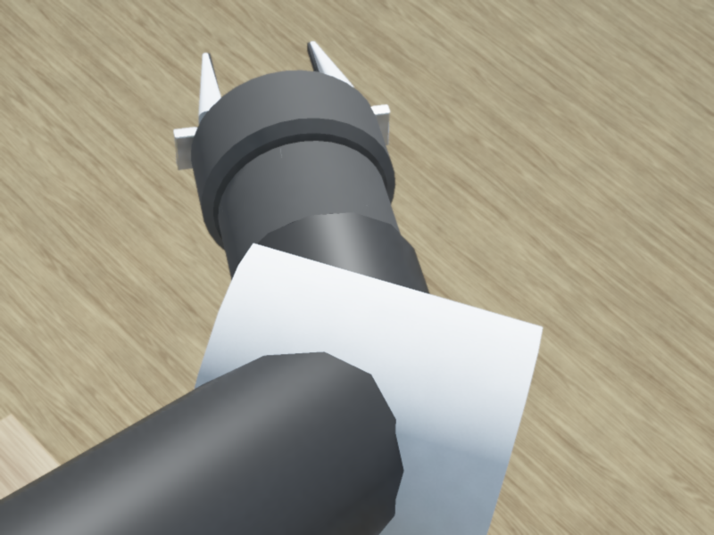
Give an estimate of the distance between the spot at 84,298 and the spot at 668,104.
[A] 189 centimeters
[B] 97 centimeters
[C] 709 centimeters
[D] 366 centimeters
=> B
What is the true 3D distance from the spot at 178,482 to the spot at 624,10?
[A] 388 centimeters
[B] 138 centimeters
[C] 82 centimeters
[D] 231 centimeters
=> D
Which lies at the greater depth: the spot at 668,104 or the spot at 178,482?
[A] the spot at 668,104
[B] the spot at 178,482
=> A
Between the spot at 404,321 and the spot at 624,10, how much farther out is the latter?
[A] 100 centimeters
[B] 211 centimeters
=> B
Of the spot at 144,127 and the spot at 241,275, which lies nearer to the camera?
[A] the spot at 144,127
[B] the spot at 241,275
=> B
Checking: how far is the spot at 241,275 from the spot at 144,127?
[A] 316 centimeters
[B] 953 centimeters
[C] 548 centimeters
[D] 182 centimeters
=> D
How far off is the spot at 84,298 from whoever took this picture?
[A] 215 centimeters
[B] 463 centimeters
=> A
